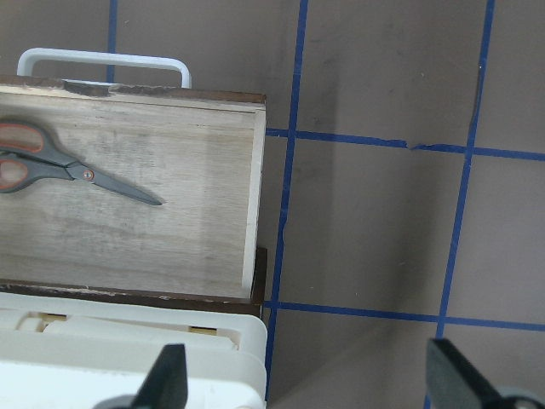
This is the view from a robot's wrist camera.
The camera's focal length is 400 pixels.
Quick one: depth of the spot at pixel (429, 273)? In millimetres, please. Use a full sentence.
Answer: In camera coordinates, the spot at pixel (429, 273) has a depth of 540 mm.
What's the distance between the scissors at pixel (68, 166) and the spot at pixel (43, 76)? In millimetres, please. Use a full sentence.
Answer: The estimated distance from the spot at pixel (43, 76) to the scissors at pixel (68, 166) is 186 mm.
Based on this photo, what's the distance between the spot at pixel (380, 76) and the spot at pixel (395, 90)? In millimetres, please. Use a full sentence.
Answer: Taking depth into account, the spot at pixel (380, 76) and the spot at pixel (395, 90) are 27 mm apart.
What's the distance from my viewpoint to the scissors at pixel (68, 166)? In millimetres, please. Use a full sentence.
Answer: Seen from the camera, the scissors at pixel (68, 166) lie at a depth of 406 mm.
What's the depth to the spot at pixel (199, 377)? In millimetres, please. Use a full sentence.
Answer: Along the camera's viewing axis, the spot at pixel (199, 377) is 255 mm out.
